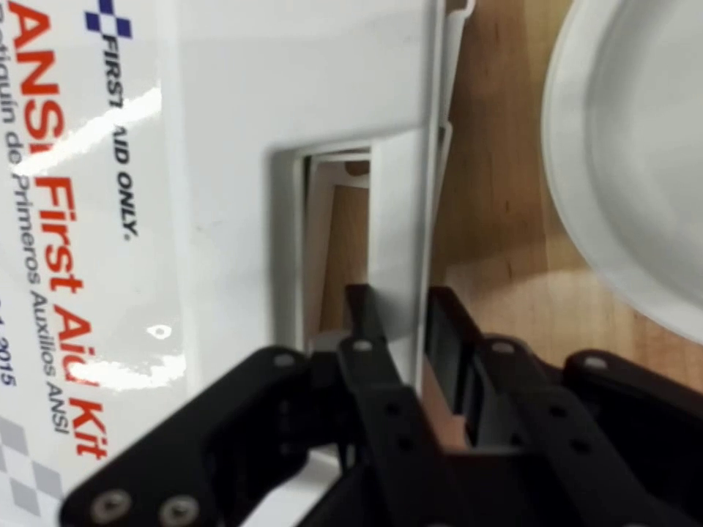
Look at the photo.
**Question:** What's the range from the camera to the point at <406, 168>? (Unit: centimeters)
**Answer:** 14

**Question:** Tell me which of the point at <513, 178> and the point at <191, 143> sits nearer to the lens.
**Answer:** point at <191, 143>

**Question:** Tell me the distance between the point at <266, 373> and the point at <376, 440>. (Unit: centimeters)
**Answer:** 3

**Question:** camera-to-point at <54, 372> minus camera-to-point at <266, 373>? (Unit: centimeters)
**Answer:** 8

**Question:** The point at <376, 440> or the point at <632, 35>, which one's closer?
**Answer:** point at <376, 440>

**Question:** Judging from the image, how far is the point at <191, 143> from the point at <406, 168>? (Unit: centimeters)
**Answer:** 6

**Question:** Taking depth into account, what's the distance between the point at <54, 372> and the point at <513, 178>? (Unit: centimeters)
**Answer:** 18

